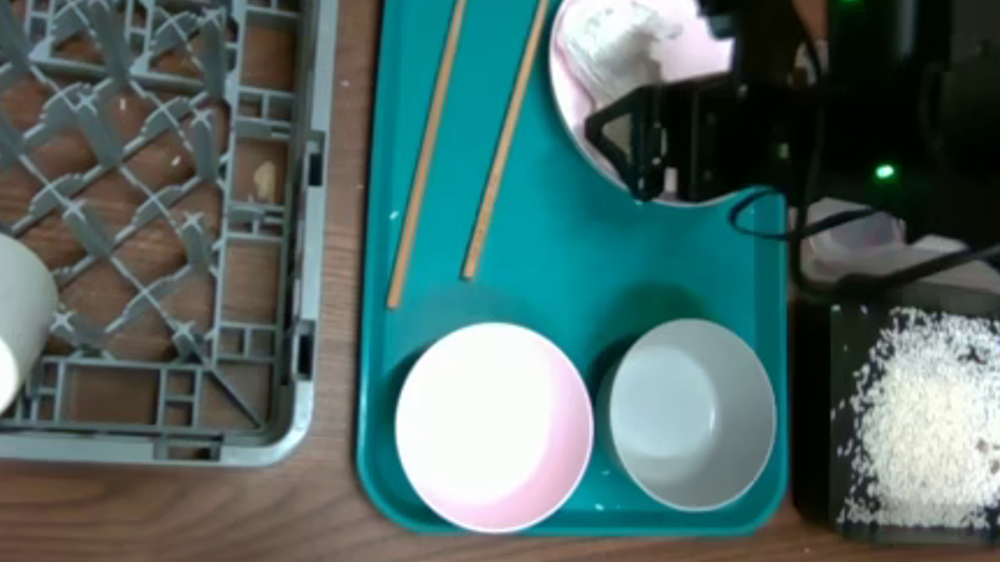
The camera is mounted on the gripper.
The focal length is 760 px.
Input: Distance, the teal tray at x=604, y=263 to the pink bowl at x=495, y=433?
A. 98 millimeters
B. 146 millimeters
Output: B.
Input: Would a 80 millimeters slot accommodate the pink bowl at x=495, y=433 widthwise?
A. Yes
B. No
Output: B.
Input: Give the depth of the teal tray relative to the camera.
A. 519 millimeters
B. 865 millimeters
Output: A.
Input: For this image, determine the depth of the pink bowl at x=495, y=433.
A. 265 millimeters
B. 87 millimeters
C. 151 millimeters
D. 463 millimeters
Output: D.
